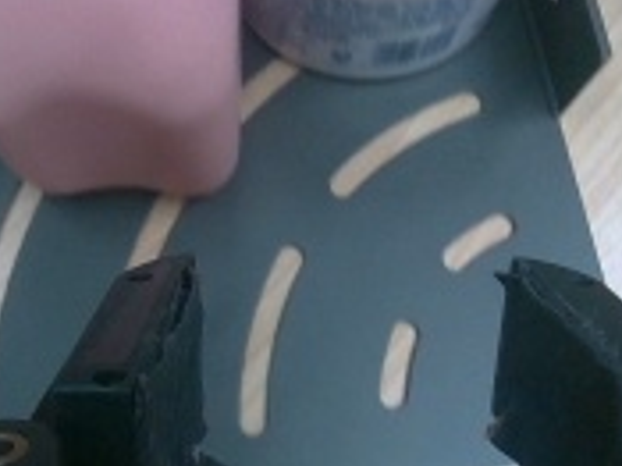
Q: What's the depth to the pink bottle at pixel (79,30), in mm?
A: 148 mm
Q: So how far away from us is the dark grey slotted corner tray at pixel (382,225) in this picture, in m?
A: 0.236 m
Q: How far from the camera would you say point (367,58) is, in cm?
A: 23.4 cm
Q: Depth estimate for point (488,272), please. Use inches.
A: 9.2 in
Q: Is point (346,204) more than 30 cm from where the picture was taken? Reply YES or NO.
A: NO
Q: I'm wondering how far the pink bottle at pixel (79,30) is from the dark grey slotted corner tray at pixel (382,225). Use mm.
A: 116 mm
